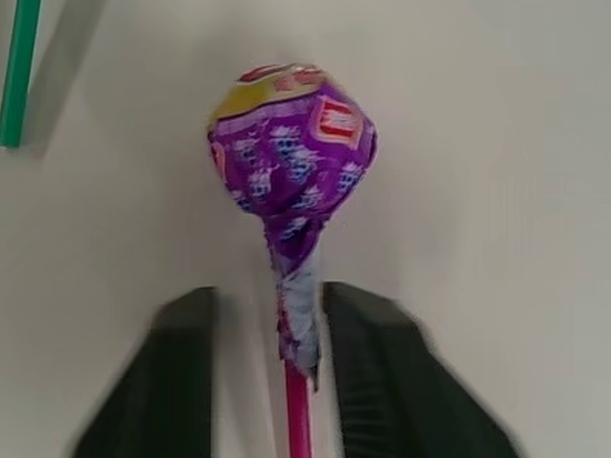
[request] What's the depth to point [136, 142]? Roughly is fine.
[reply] It's roughly 0.10 meters from the lens.
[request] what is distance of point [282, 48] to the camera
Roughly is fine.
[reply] The depth is 0.10 meters.
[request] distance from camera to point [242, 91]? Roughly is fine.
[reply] The depth is 0.09 meters.
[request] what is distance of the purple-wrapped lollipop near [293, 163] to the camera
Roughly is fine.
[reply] Around 0.08 meters.
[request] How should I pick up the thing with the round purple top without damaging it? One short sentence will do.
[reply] Hold it gently by its stick and avoid knocking or squeezing the round end.
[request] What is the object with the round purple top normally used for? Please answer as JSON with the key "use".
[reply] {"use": "eating as a sweet treat"}
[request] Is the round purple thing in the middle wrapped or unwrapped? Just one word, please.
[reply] Wrapped
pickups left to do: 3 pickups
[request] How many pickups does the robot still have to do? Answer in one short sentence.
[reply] There are 3 pickups left to do.
